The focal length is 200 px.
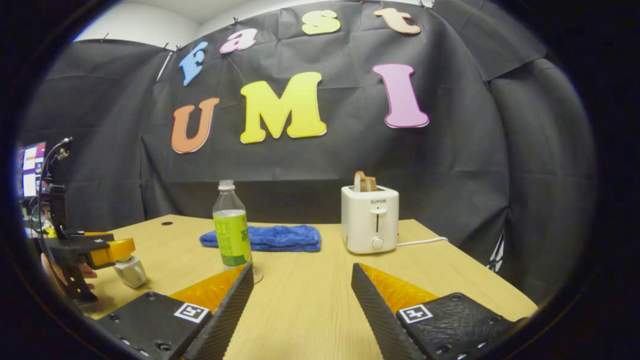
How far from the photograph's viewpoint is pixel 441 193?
58.0 cm

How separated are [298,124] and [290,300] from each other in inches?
25.20

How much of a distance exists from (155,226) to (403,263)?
90.7cm

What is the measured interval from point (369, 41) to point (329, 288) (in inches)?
39.25

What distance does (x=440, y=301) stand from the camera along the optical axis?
6.5 centimetres

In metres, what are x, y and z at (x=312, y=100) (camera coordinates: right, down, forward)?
(-0.023, -0.346, 0.689)

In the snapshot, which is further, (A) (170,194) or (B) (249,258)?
(A) (170,194)

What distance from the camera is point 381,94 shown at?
60.9 cm

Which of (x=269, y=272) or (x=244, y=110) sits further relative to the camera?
(x=244, y=110)

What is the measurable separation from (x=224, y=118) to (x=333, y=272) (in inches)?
32.50

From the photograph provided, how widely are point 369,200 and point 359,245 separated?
125mm

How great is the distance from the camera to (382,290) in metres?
0.098

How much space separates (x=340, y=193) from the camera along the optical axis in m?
0.670

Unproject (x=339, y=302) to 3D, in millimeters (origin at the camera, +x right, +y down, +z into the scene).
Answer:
(35, 216, 247)

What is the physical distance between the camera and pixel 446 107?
547 mm

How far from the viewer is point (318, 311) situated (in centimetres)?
22.4

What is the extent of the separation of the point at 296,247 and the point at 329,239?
0.119m

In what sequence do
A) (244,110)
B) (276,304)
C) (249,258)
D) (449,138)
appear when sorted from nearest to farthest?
(276,304) → (249,258) → (449,138) → (244,110)

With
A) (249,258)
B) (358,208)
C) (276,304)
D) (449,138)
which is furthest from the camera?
(449,138)

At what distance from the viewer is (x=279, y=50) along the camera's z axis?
0.738m

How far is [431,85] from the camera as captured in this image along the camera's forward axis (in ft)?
1.824

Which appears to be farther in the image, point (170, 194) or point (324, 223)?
point (170, 194)

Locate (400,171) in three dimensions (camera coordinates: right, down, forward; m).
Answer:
(0.273, -0.033, 0.621)
